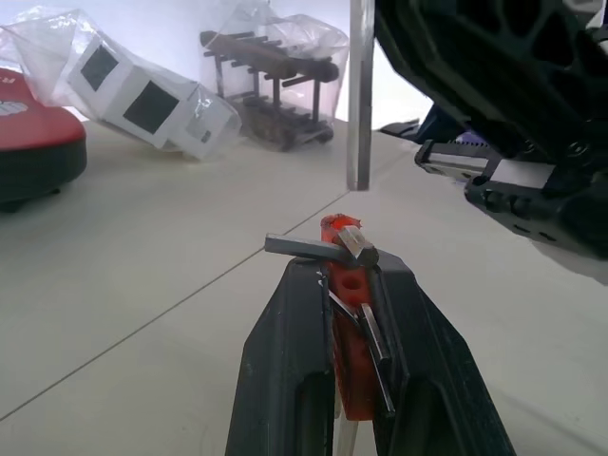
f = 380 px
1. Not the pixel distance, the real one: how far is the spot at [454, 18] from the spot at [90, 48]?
452 millimeters
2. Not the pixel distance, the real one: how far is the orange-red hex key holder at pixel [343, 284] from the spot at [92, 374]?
198 millimeters
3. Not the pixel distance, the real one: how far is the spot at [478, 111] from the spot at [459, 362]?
52 millimeters
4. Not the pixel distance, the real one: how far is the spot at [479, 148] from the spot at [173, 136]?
428 millimeters
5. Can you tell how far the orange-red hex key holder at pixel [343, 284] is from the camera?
81 millimeters
